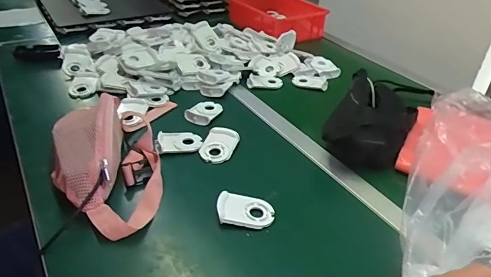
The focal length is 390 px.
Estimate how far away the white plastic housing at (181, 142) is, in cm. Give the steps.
Edges: (154, 142), (202, 142)
Actual size ≈ 8.7 cm
Apparent size = 202 - 154 = 48 px
Depth = focal length × actual size / apparent size = 390 × 8.7 / 48 = 70.7 cm
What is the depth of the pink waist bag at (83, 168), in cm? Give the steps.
Edges: (106, 92), (107, 239)
Actual size ≈ 24.2 cm
Apparent size = √((107 - 106)² + (239 - 92)²) = 147 px
Depth = focal length × actual size / apparent size = 390 × 24.2 / 147 = 64.2 cm
